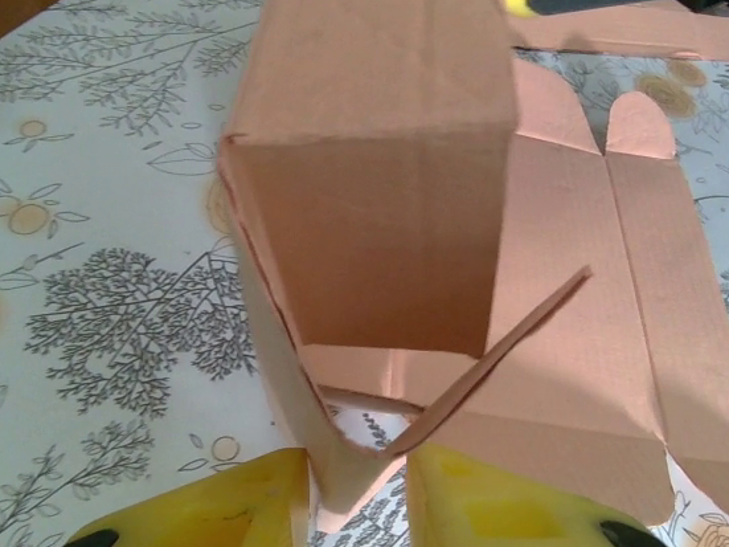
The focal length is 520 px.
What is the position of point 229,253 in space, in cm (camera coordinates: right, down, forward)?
(-4.8, -0.7, 18.0)

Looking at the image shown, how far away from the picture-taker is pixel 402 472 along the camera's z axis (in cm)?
15.5

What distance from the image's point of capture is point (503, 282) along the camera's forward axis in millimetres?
207

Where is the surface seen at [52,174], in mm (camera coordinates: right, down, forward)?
(-112, -35, 180)

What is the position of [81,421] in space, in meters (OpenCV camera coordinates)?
(-0.079, 0.041, 0.140)

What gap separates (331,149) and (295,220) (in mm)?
13

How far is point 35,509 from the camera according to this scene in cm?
12.6

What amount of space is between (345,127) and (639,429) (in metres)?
0.168

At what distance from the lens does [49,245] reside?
16.5 centimetres

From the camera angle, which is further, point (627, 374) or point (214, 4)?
point (214, 4)

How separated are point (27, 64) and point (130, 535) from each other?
0.214m

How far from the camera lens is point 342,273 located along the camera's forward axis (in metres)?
0.081

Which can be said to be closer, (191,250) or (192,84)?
(191,250)

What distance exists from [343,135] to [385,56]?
0.015m

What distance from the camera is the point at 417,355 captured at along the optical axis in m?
0.178

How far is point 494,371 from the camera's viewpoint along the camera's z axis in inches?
7.04

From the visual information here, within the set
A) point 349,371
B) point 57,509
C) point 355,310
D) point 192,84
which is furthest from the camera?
point 192,84

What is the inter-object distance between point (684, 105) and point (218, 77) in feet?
0.886

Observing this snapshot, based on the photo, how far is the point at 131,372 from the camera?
0.492ft

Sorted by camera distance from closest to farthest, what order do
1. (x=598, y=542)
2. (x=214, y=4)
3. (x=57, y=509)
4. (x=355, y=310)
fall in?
(x=598, y=542) → (x=355, y=310) → (x=57, y=509) → (x=214, y=4)

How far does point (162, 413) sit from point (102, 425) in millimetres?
16

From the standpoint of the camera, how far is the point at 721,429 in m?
0.188

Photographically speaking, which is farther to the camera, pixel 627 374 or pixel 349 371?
pixel 627 374
